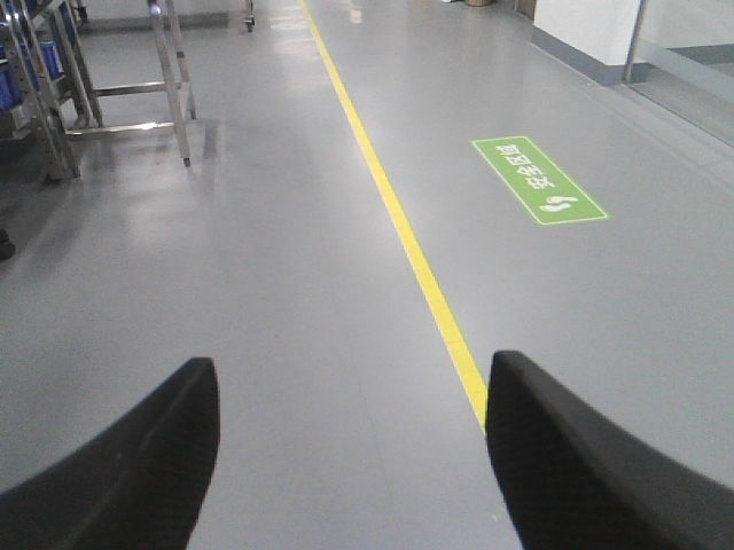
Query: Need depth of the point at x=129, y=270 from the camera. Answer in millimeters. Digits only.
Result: 1858
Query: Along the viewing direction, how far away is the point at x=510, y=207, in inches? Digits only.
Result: 83.7
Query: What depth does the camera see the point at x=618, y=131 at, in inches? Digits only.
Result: 105.6
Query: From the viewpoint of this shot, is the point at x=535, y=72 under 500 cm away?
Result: yes
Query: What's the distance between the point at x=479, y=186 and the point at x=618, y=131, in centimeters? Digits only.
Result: 89.6
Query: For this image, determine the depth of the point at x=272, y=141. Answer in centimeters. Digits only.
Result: 268.7
